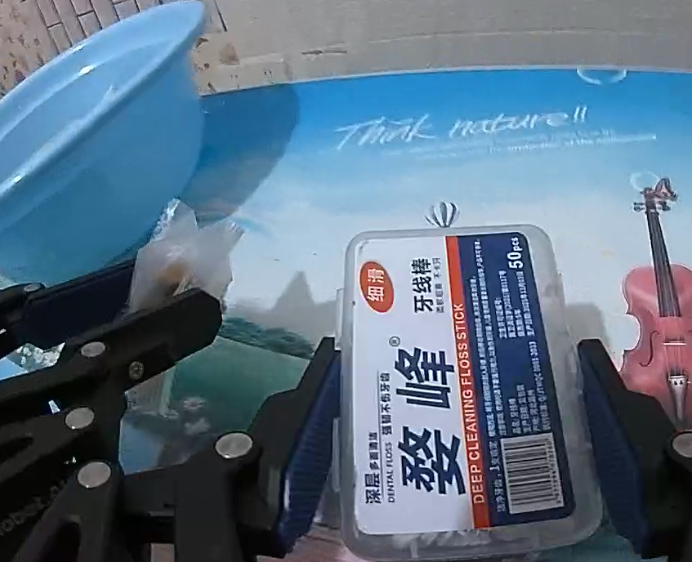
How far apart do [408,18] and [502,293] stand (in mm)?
739

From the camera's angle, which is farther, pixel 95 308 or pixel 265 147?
pixel 265 147

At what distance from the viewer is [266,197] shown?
29.0 cm

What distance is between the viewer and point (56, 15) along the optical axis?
968 mm

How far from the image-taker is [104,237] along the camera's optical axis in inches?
10.48

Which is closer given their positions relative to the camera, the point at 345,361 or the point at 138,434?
the point at 345,361

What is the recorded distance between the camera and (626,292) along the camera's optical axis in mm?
180

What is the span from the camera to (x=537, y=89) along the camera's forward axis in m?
0.286

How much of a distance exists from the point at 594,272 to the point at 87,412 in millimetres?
188

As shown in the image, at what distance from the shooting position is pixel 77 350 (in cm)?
11.6

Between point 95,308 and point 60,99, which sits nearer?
point 95,308

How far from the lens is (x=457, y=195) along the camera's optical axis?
0.244 metres

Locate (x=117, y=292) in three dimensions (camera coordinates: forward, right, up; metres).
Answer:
(0.167, -0.083, -0.006)

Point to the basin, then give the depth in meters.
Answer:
[67, 162], 0.213 meters

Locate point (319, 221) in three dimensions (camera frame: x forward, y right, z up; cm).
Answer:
(26.2, -1.4, 3.1)

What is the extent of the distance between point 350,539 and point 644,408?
0.207 feet

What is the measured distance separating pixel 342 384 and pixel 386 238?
0.126 feet

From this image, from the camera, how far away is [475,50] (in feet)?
2.366

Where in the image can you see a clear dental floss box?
[463,376]
